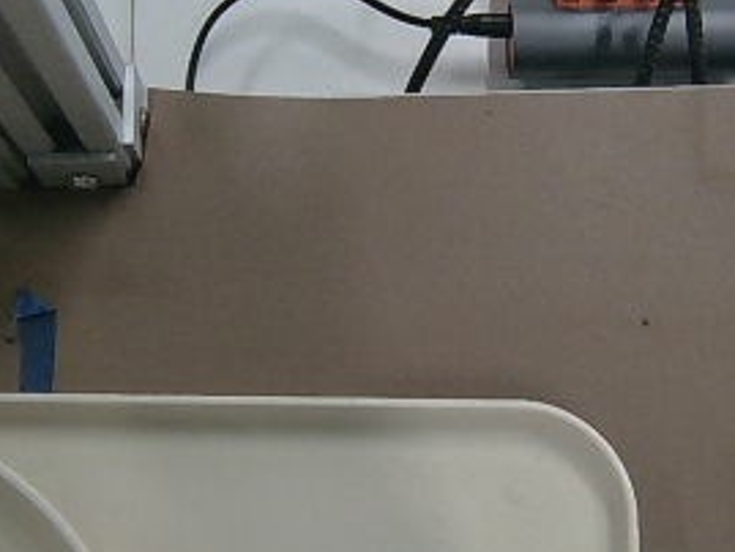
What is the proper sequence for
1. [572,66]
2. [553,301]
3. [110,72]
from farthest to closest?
1. [572,66]
2. [553,301]
3. [110,72]

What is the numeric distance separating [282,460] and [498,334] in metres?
0.076

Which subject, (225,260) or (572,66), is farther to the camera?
(572,66)

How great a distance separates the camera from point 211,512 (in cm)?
37.2

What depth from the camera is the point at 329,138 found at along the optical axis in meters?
0.407

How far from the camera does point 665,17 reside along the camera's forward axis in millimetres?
451

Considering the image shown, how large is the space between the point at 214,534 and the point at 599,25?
25.4 cm

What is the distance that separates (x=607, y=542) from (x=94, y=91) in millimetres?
193

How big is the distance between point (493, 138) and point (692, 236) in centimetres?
7.1

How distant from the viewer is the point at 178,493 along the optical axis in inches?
14.70

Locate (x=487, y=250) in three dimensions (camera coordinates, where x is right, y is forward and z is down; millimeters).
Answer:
(38, 396, -8)

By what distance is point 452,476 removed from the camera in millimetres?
374

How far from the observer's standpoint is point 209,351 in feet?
1.271

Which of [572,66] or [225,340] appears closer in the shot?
[225,340]

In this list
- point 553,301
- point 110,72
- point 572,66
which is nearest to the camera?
point 110,72

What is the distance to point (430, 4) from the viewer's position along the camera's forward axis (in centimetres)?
53.5

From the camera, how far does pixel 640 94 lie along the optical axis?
1.346ft

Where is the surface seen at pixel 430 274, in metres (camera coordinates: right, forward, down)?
(0.020, 0.394, 0.000)

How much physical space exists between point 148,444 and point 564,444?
0.406ft

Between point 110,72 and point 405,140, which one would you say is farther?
point 405,140

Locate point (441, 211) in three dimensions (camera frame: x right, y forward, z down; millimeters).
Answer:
(23, 400, -20)

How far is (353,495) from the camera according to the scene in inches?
14.66

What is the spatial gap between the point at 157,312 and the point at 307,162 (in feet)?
0.220
